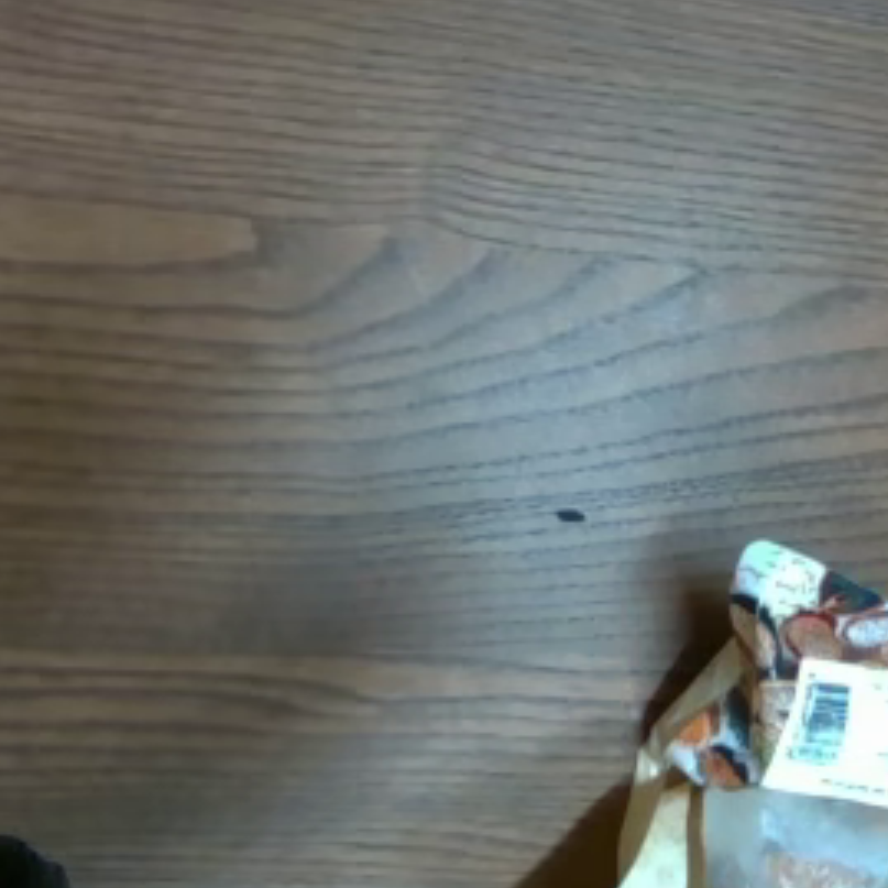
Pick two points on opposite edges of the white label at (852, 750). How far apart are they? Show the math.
True span ≈ 3.7 cm
Edges: (845, 797), (866, 667)
Apparent span = √((866 − 845)² + (797 − 667)²) = 132 px
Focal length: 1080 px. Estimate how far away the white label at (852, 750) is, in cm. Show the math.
Depth = focal length × true span ÷ apparent span = 1080 × 3.7 ÷ 132 = 30.3 cm
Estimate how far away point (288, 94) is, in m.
0.30
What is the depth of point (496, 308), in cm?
31.6
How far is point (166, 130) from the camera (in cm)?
29.4
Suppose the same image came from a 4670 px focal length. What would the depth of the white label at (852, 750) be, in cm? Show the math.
Depth = focal length × true span ÷ apparent span = 4670 × 3.7 ÷ 132 = 130.9 cm
